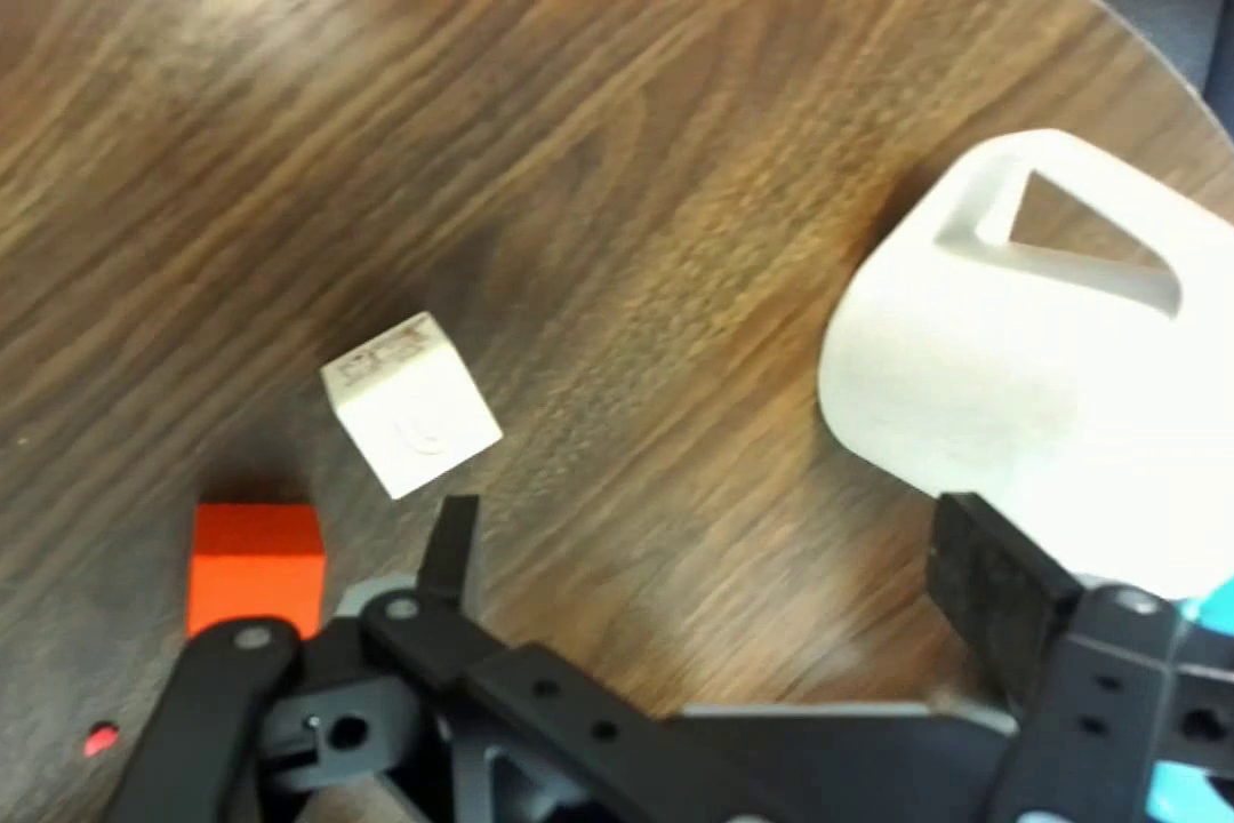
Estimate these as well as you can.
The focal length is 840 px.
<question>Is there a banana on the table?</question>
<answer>No, none is visible</answer>
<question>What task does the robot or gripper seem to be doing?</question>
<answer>Picking up objects from a table</answer>
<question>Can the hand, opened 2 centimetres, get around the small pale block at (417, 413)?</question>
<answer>no</answer>
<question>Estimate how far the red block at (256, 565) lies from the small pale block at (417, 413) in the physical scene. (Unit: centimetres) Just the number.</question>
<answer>5.1</answer>
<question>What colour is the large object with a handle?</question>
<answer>It is white.</answer>
